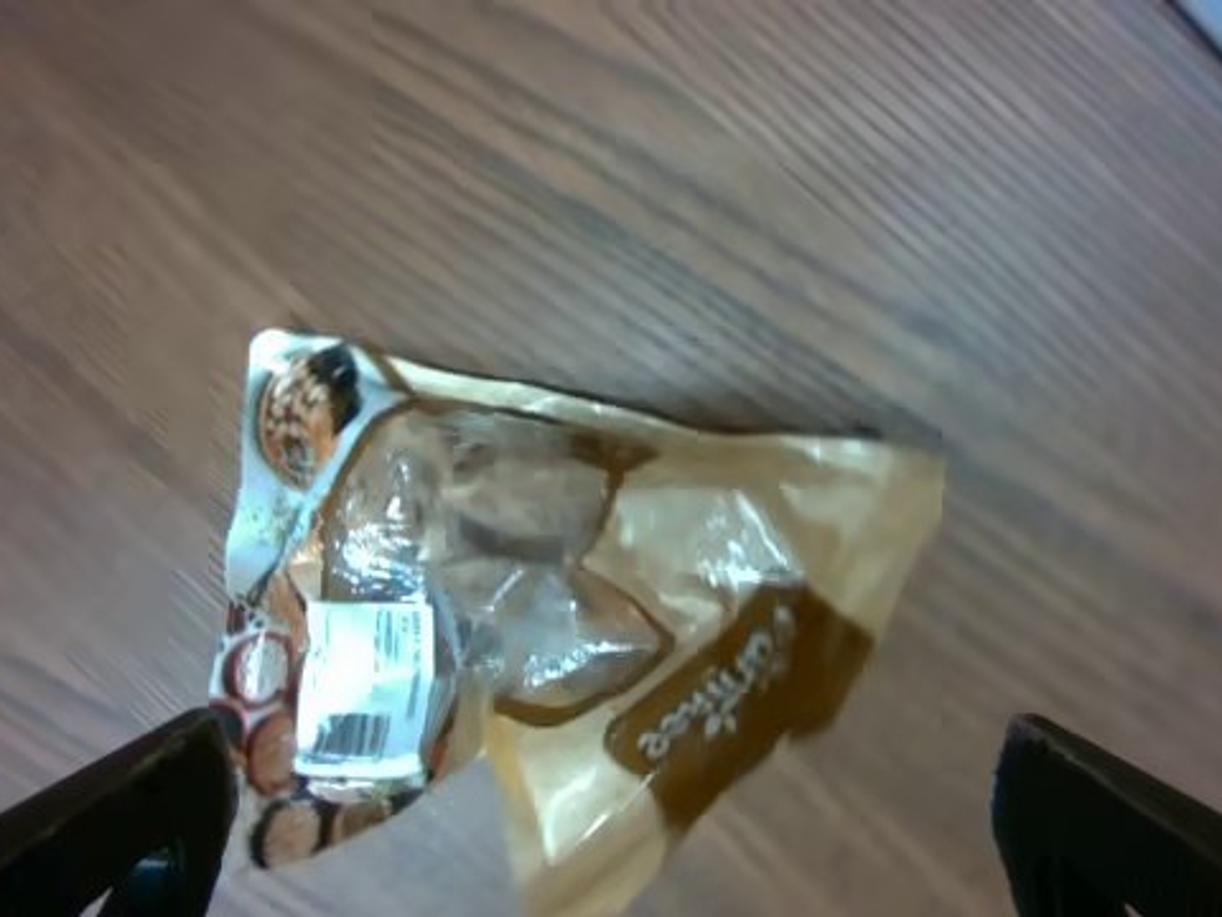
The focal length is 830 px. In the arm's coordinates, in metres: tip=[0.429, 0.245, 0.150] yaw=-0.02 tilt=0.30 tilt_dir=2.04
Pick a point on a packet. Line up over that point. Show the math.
Packet: at (568, 587)
Where the gripper would land: (683, 496)
Offset right in the image ~ -0.032 m
Offset up in the image ~ -0.027 m
Image right, in the arm's axes = (cos(yaw), sin(yaw)) = (cos(-0.02), sin(-0.02)) = (1.000, -0.020)
Image up, in the arm's axes = (-sin(yaw), cos(yaw)) = (0.020, 1.000)
Move = offset right * image right + offset up * image up = -0.032 * (1.000, -0.020) + (-0.027) * (0.020, 1.000) = (-0.033, -0.026) m
Goal = tip + move = (0.429, 0.245) + (-0.033, -0.026) = (0.396, 0.219) m
Length of the move = sqrt((-0.033)**2 + (-0.026)**2) = 0.042 m
Lined up already (within 0.02 m)? 0.042 >= 0.02, so no
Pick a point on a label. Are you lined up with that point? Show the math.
Label: at (754, 691)
Where the gripper would land: (683, 496)
Offset right in the image ~ 0.021 m
Offset up in the image ~ -0.051 m
Image right, in the arm's axes = (cos(yaw), sin(yaw)) = (cos(-0.02), sin(-0.02)) = (1.000, -0.020)
Image up, in the arm's axes = (-sin(yaw), cos(yaw)) = (0.020, 1.000)
Move = offset right * image right + offset up * image up = 0.021 * (1.000, -0.020) + (-0.051) * (0.020, 1.000) = (0.020, -0.051) m
Goal = tip + move = (0.429, 0.245) + (0.020, -0.051) = (0.449, 0.194) m
Length of the move = sqrt(0.020**2 + (-0.051)**2) = 0.055 m
Lined up (within 0.02 m)? 0.055 >= 0.02, so no
